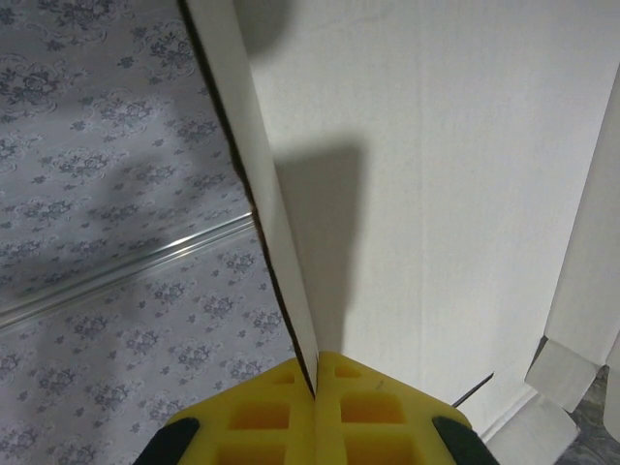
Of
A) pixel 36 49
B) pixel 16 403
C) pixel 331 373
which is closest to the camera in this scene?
pixel 331 373

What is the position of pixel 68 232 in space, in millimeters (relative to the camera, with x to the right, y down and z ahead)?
(-328, -1, 506)

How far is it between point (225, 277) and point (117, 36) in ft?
1.404

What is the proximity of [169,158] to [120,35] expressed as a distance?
17.7cm

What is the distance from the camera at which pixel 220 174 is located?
1.839ft

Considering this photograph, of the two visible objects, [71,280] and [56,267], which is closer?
[56,267]

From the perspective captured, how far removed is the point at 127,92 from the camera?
0.365 m

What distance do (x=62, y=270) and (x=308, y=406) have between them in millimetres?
641

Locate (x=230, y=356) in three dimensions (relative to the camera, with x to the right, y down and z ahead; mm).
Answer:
(-132, 201, 612)

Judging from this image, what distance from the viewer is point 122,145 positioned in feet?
1.378

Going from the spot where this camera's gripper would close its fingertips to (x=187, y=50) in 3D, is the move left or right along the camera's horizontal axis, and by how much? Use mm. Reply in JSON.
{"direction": "left", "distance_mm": 119}

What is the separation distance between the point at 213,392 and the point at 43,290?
0.314 m

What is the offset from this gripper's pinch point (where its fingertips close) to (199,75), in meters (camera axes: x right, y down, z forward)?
(-0.117, -0.198, 0.294)

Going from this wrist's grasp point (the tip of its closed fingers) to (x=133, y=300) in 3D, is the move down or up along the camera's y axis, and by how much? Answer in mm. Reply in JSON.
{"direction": "down", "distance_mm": 78}

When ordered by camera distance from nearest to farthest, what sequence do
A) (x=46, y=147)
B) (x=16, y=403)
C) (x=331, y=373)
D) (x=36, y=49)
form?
(x=331, y=373) < (x=36, y=49) < (x=46, y=147) < (x=16, y=403)

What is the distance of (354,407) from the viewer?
72 millimetres

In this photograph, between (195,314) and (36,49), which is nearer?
(36,49)

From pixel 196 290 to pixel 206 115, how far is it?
1.058ft

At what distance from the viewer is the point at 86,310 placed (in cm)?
61.4

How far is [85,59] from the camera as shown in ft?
1.043

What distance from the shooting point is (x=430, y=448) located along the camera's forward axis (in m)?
0.055

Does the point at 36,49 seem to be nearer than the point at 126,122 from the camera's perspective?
Yes

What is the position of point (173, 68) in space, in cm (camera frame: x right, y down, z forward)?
(-13.4, -16.1, 36.7)

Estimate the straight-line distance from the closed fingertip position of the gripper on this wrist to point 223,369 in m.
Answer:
0.560

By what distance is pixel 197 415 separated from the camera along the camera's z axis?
66 mm

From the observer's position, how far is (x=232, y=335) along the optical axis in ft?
2.056

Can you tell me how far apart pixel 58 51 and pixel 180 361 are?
46.0 centimetres
